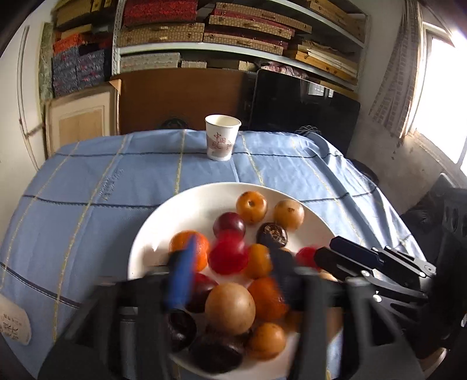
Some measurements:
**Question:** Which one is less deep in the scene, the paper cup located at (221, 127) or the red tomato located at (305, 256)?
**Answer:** the red tomato

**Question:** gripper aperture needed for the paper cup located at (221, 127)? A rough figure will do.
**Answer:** Roughly 60 millimetres.

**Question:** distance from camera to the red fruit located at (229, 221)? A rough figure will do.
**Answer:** 205 millimetres, roughly.

